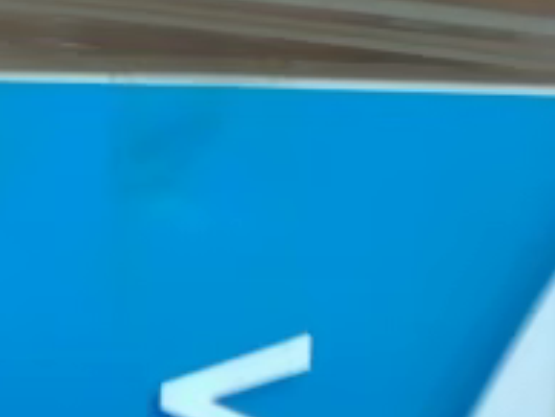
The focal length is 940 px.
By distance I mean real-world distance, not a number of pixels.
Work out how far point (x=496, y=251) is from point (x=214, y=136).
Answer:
0.9 inches
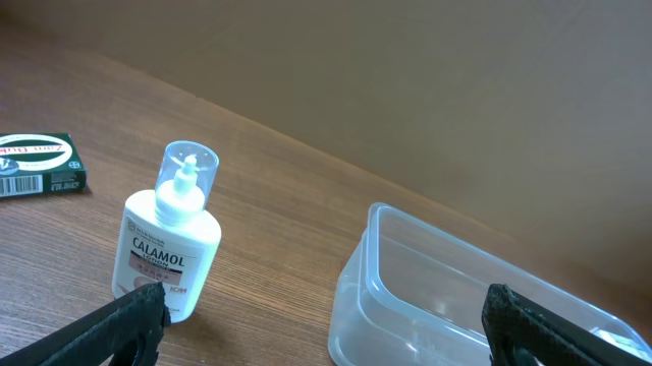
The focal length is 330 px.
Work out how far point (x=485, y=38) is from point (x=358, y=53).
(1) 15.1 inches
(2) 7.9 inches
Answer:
(2) 7.9 inches
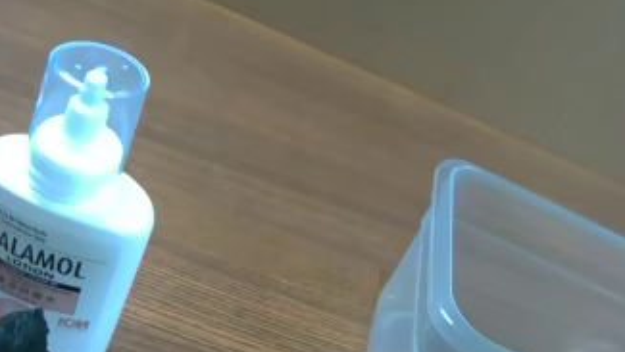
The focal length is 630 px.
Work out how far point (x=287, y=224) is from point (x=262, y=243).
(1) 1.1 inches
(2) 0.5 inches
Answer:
(1) 1.1 inches
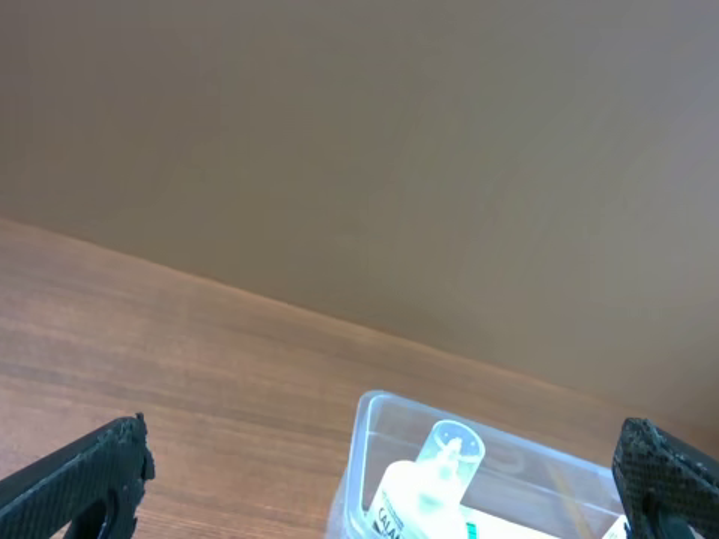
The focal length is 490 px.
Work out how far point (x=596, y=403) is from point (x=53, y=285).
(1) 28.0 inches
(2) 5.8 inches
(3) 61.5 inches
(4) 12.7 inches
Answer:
(1) 28.0 inches
